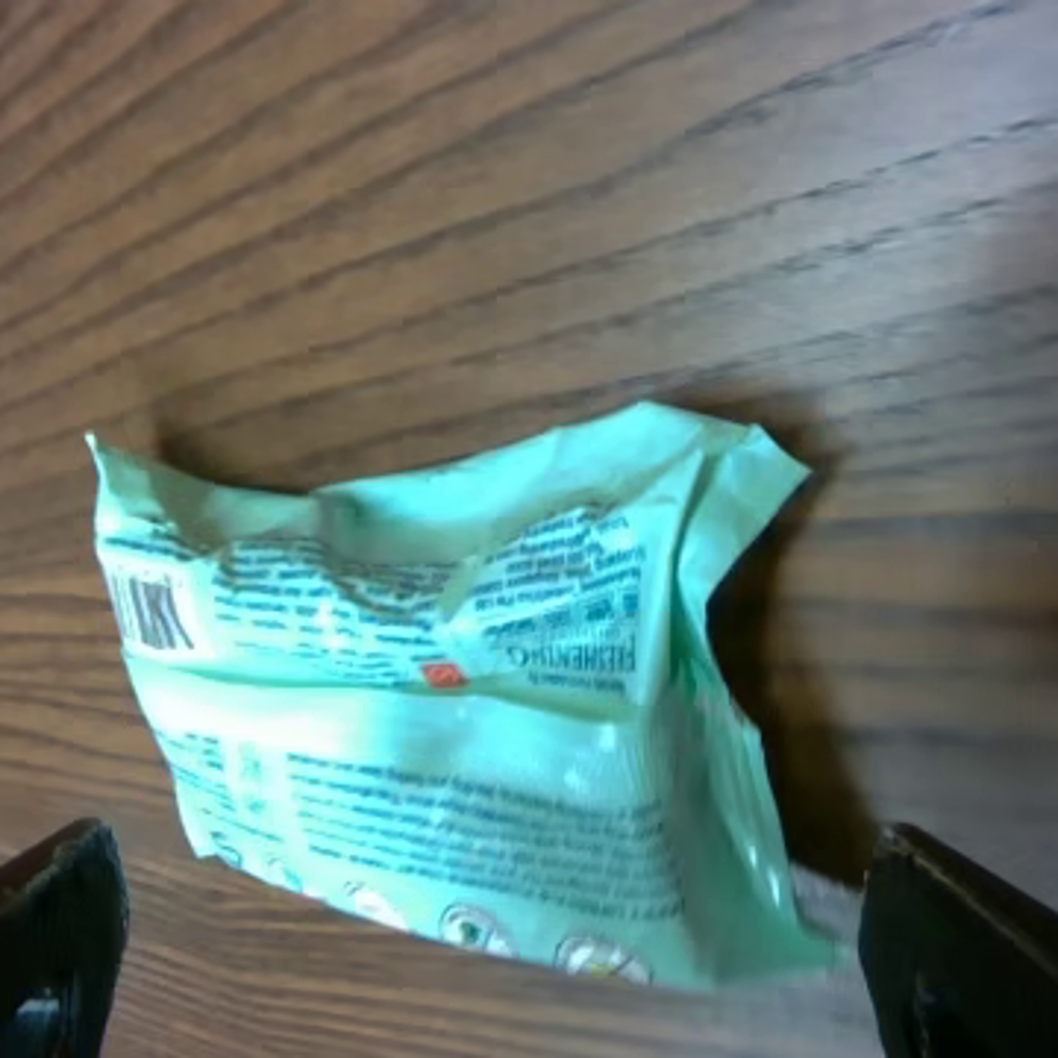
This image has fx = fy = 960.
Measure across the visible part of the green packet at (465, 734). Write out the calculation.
Real size ≈ 7.0 cm
Edges: (449, 466), (479, 950)
Apparent size = √((479 − 449)² + (950 − 466)²) = 485 px
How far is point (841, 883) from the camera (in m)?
0.137
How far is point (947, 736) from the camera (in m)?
0.125
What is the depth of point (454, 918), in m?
0.133
